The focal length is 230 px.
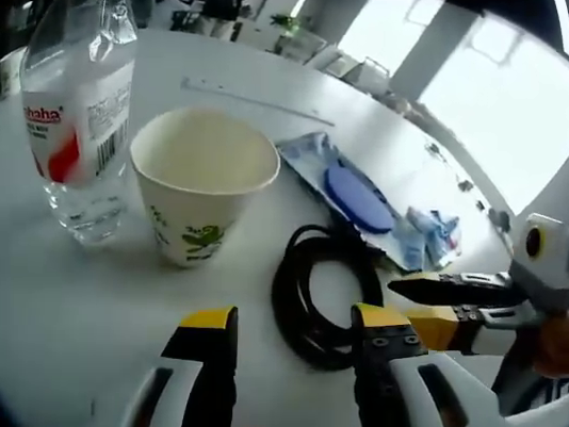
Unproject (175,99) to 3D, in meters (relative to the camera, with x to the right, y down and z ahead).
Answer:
(-0.153, -0.158, 0.259)

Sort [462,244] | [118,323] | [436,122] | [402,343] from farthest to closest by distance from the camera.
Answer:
[436,122] > [462,244] > [118,323] > [402,343]

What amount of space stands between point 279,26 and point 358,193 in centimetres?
340.2

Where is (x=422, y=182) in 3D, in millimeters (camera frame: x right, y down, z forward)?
(335, -75, 472)

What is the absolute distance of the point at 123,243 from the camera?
0.126 metres

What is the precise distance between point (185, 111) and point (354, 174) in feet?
0.808

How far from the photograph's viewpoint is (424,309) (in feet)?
0.399

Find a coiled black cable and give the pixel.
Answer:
[290, 295]

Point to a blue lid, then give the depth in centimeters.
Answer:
(352, 190), 26.4 centimeters

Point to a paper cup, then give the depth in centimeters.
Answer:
(202,178), 13.8 centimeters

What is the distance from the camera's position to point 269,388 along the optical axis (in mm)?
109

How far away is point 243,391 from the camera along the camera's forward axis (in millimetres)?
102

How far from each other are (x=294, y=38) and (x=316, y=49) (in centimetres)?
33.1

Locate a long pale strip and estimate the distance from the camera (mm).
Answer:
[256,99], 354 mm

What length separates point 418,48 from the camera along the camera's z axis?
6.304ft

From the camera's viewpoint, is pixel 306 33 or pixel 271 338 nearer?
pixel 271 338

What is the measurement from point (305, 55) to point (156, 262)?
3.082 metres

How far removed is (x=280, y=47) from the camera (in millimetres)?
2439

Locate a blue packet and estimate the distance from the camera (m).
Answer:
(432,231), 0.271 m

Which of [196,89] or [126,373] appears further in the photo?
[196,89]

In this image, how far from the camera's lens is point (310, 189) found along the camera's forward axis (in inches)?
9.41

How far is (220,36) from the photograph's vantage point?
1.850 m

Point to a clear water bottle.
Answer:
(80, 110)
